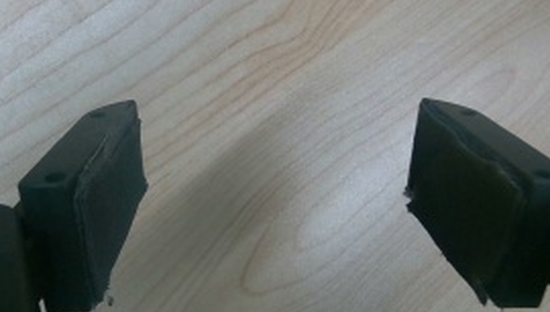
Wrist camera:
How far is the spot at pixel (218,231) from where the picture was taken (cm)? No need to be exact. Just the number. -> 14
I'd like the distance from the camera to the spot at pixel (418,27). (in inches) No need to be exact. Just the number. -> 6
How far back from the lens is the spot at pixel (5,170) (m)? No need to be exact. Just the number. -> 0.13
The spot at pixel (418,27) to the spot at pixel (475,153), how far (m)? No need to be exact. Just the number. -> 0.09
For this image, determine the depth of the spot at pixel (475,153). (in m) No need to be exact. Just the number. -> 0.09
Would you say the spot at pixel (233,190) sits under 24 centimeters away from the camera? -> Yes.
